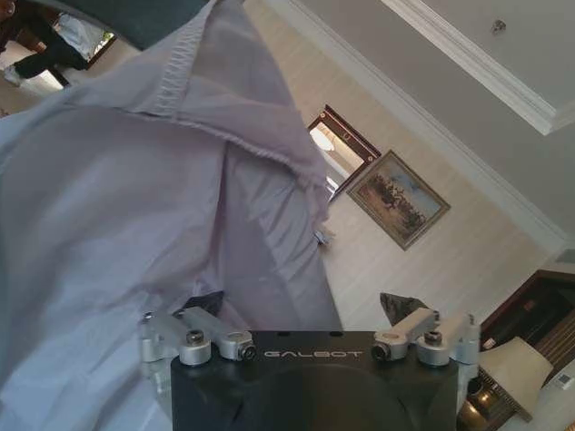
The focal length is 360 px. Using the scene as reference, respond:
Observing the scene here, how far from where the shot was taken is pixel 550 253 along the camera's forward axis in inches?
131.47

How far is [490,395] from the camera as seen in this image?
2.089 m

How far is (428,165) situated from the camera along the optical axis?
3.548 meters

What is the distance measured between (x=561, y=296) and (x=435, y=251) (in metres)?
1.098

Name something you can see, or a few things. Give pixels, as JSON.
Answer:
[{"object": "jacket", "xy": [134, 225]}]

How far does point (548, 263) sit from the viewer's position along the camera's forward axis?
10.780ft

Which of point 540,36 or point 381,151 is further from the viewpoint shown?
point 381,151

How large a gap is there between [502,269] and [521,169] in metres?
0.971

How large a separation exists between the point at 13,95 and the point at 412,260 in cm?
374.5

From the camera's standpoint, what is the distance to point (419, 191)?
352.6 centimetres

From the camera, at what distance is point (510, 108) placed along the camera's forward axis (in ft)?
8.375

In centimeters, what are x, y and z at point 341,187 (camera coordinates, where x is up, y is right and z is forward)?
(28.3, 53.7, 358.7)

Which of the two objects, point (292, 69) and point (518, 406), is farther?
point (292, 69)

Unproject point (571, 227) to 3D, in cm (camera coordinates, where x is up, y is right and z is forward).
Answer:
(-10.5, 253.3, 316.1)

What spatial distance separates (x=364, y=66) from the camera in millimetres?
3695

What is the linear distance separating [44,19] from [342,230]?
3378mm

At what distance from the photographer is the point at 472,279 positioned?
341.2cm
